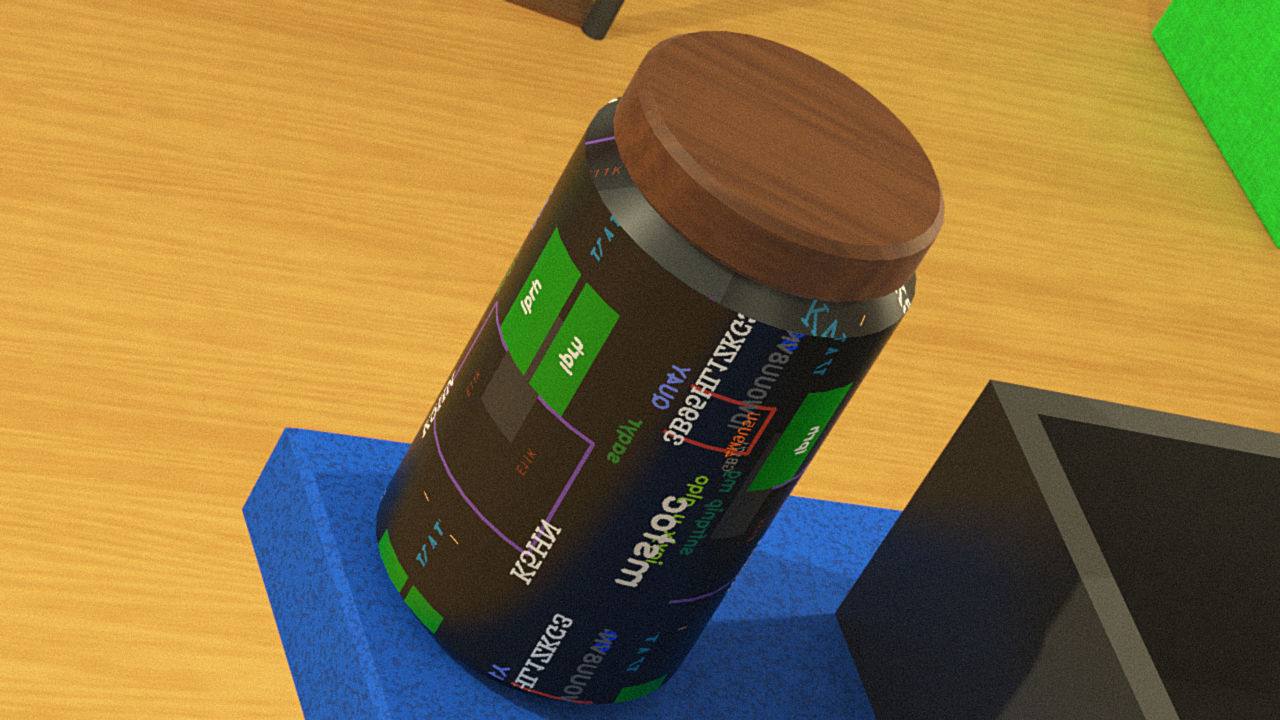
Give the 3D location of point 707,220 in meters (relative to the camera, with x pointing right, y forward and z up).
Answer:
(0.013, 0.754, 0.027)

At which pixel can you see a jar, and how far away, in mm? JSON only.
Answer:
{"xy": [658, 367], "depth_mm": 769}

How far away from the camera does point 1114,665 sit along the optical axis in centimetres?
79.8

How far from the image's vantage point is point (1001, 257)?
2848 millimetres

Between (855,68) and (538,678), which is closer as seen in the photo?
(538,678)

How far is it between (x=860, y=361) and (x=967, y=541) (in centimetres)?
8.7

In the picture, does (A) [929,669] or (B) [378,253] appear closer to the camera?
(A) [929,669]

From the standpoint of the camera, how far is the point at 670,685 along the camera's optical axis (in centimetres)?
85.1

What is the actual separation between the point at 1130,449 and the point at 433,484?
0.532 feet

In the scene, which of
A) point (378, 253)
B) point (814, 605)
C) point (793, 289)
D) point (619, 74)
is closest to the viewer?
point (793, 289)

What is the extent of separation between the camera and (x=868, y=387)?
2.642 meters

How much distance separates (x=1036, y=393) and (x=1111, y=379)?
1945mm

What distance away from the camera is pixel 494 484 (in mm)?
799

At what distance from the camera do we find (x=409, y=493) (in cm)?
82.3

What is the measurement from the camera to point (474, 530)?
0.805 meters

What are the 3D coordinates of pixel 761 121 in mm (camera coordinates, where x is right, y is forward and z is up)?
(24, 776, 47)

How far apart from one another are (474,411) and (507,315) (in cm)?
2.2

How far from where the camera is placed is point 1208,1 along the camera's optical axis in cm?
315.5
